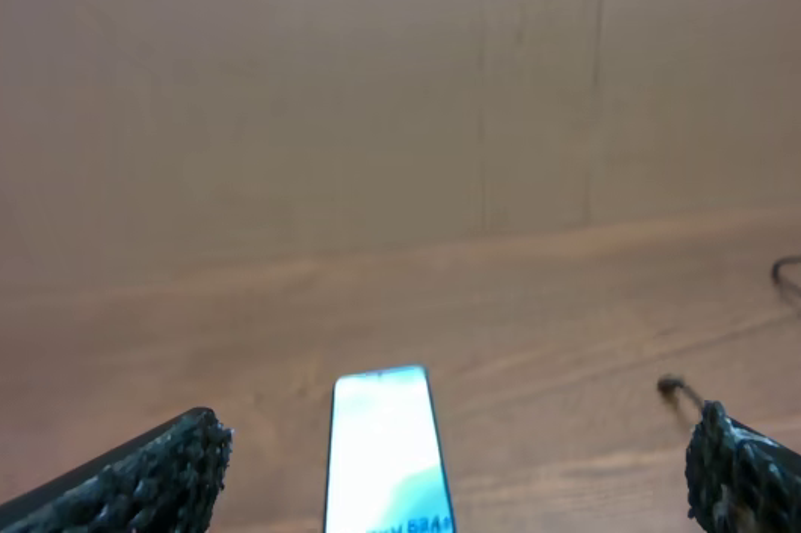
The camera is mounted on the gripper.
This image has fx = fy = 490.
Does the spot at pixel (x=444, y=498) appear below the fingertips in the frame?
Yes.

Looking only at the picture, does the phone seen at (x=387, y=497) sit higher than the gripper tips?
No.

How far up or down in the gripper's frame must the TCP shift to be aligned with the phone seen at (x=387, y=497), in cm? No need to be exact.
Move the gripper 19 centimeters down.

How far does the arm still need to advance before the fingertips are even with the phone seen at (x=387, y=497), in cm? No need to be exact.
13 centimeters in the pointing direction.

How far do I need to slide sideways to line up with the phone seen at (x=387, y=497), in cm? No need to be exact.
5 centimeters left, more or less.

